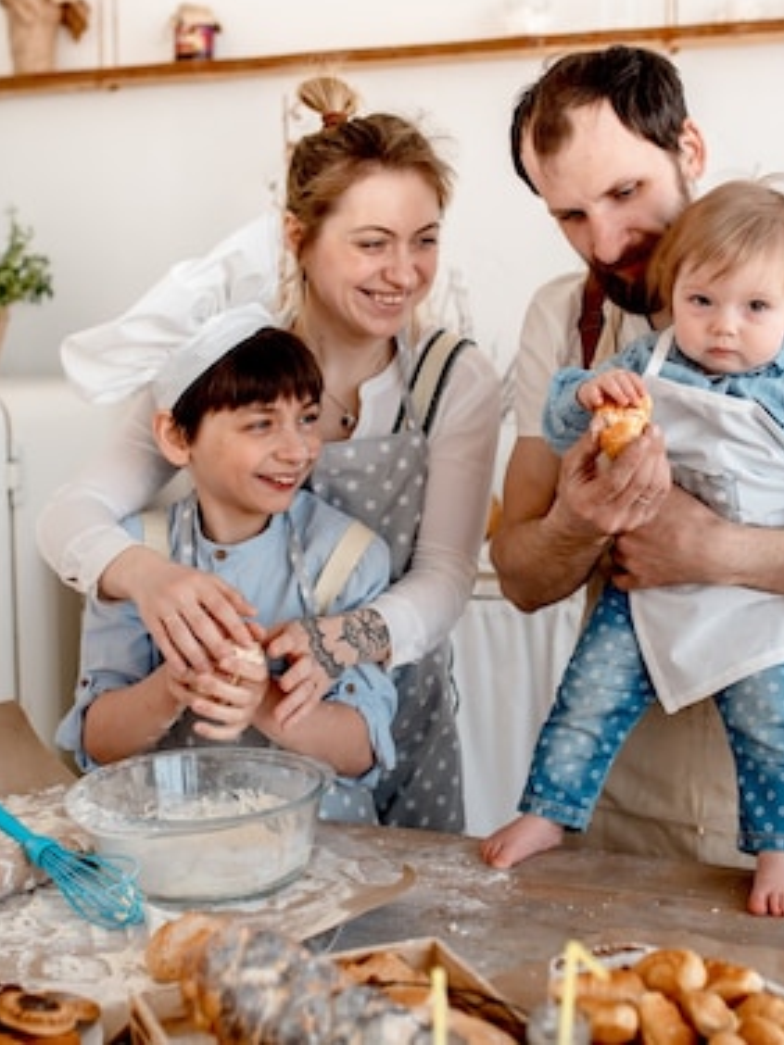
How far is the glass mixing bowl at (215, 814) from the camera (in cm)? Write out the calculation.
Endpoints: (64, 799), (330, 788)
Actual size ≈ 21.8 cm
Size in the image = √((330 - 64)² + (799 - 788)²) = 266 px
Focal length ≈ 1500 px
Depth = focal length · actual size / size in the image = 1500 · 21.8 / 266 = 122.9 cm
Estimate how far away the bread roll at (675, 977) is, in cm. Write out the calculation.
Endpoints: (633, 969), (707, 969)
Actual size ≈ 4.6 cm
Size in the image = 707 - 633 = 74 px
Depth = focal length · actual size / size in the image = 1500 · 4.6 / 74 = 93.2 cm
